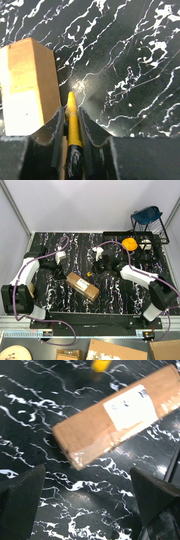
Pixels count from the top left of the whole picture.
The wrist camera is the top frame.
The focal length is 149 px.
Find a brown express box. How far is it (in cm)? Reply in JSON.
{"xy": [26, 74], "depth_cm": 22.1}
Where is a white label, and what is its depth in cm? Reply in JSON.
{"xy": [23, 112], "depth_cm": 21.9}
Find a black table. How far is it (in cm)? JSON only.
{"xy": [132, 74], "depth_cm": 24.0}
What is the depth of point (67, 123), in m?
0.120
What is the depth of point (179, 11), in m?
0.223
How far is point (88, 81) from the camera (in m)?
0.265
